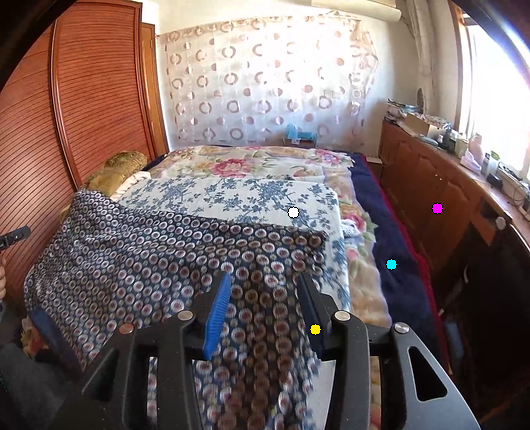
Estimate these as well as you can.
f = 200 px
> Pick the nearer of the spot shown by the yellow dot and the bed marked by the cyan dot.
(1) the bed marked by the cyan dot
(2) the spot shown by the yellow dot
2
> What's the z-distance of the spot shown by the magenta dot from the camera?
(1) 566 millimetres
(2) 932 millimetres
2
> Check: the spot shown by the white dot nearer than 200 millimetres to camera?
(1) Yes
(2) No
2
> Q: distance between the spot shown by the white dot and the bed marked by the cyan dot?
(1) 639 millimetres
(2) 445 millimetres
2
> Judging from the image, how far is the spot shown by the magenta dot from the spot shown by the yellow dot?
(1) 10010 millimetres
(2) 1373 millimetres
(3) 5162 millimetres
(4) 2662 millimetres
2
